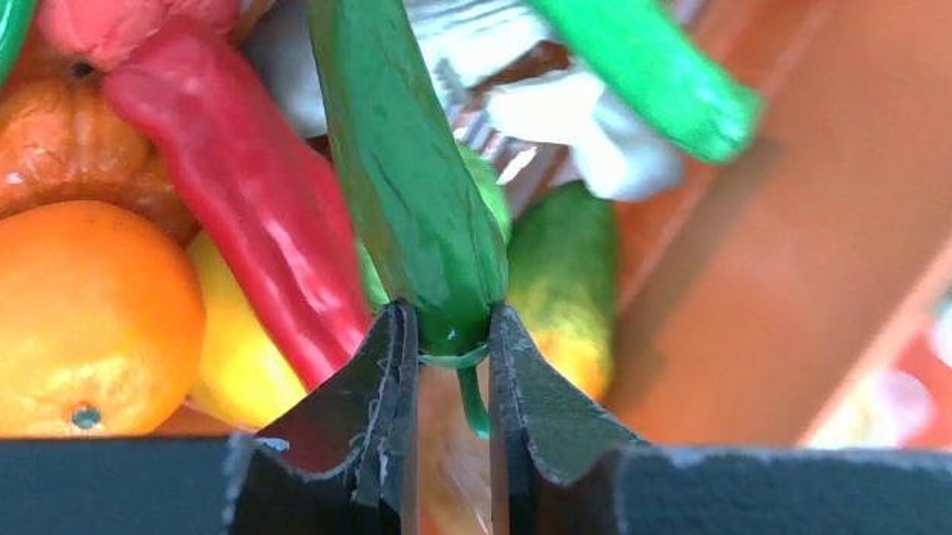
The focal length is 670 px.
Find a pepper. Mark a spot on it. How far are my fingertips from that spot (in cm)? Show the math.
Where the fingertips would meet: pixel (457, 324), depth ≈ 14.9 cm
Pepper: pixel (253, 179), depth ≈ 19.4 cm
Ahead = object depth - fingertip depth = 19.4 - 14.9 = 4.5 cm
Right of the fingertips ≈ -6.0 cm
Down from the fingertips ≈ -3.7 cm
Total distance = √(ahead² + right² + down²) = √(4.5² + (-6.0)² + (-3.7)²) = 8.4 cm
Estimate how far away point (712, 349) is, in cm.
22.5
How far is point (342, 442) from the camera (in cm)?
7.4
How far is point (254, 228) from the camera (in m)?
0.197
